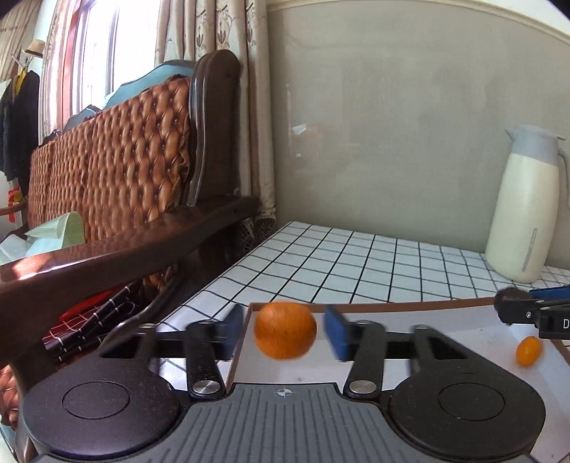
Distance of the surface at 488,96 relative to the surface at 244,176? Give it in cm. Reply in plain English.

Measured in 3D, the distance from the surface at 244,176 to the surface at 488,96 is 57.6 cm.

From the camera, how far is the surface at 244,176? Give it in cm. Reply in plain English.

The range from the camera to the surface at 244,176 is 59.4 cm.

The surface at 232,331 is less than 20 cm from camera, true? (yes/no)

Yes.

